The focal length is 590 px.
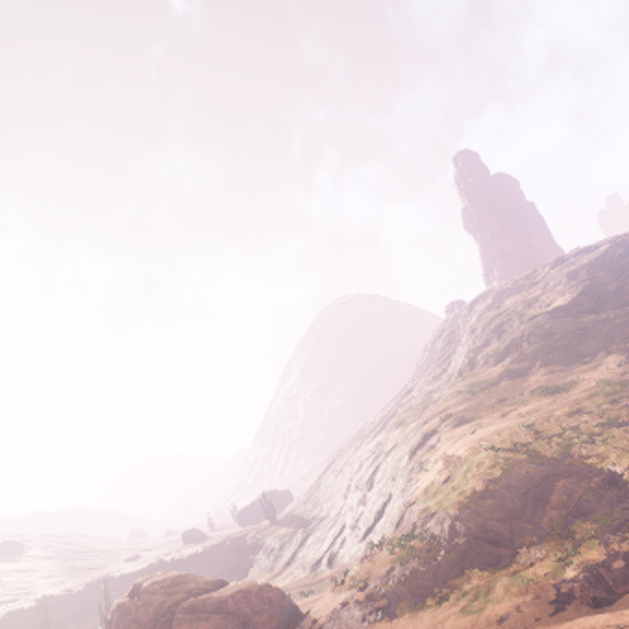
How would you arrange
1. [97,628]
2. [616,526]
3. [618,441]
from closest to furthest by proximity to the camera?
1. [616,526]
2. [618,441]
3. [97,628]

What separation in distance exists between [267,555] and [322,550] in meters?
14.4

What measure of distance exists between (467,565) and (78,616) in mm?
56170

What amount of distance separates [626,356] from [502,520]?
1033 inches

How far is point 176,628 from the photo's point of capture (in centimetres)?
2829

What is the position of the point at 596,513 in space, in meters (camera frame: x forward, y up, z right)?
(26.39, -8.69, 12.12)

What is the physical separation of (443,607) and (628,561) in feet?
23.5

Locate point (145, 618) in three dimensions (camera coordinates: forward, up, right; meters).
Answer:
(29.82, -15.73, -8.79)

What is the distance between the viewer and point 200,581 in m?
31.9

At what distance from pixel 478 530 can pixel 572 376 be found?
77.2 ft

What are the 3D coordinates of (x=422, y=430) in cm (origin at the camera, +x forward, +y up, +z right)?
(4722, -925, 837)

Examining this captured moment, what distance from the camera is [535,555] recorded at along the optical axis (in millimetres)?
24580

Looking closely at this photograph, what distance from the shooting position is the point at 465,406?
4764 cm

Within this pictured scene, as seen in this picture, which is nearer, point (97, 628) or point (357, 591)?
point (357, 591)

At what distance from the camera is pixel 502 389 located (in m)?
49.1

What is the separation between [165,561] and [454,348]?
44320mm

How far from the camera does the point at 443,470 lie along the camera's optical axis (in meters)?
35.3

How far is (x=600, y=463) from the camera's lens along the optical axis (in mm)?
29636

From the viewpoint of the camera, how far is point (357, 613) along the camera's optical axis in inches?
1016

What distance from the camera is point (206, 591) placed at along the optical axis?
3088cm

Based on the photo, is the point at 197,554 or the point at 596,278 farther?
the point at 197,554

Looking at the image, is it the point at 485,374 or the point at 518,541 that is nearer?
the point at 518,541

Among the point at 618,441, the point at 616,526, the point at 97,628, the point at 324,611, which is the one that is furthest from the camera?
the point at 97,628
